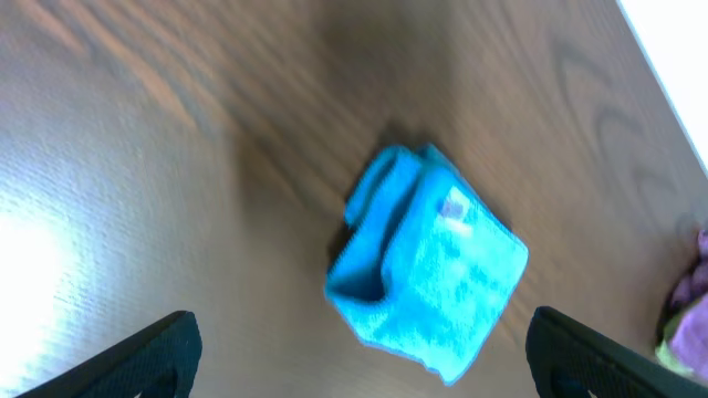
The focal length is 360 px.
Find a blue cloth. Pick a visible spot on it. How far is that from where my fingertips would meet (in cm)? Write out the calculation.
Where the fingertips would meet: pixel (353, 326), depth ≈ 9.5 cm
Blue cloth: pixel (426, 271), depth ≈ 23.3 cm
Forward = object depth − fingertip depth = 23.3 − 9.5 = 13.8 cm
Right of the fingertips ≈ 4.6 cm
Down from the fingertips ≈ 1.3 cm
Straight-line distance = √(forward² + right² + down²) = √(13.8² + 4.6² + 1.3²) = 14.6 cm
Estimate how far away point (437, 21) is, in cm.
26.5
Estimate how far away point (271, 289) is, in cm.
23.3
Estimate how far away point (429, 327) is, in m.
0.242
